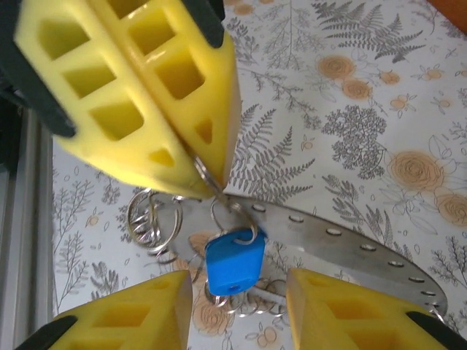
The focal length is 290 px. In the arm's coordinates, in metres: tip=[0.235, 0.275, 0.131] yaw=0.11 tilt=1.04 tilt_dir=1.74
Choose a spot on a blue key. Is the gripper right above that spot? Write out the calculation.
Blue key: at (233, 264)
Where the gripper would land: (255, 325)
Gap right in the picture ≈ -0.003 m
Gap up in the picture ≈ 0.009 m
Picture right, in the arm's axes = (cos(yaw), sin(yaw)) = (cos(0.11), sin(0.11)) = (0.994, 0.110)
Picture up, in the arm's axes = (-sin(yaw), cos(yaw)) = (-0.110, 0.994)
Move = gap right × picture right + gap up × picture up = -0.003 × (0.994, 0.110) + 0.009 × (-0.110, 0.994) = (-0.004, 0.009) m
Target = tip + move = (0.235, 0.275) + (-0.004, 0.009) = (0.231, 0.284) m
Distance to move = √((-0.004)² + 0.009²) = 0.010 m
Lined up (within 0.02 m)? 0.010 < 0.02, so yes
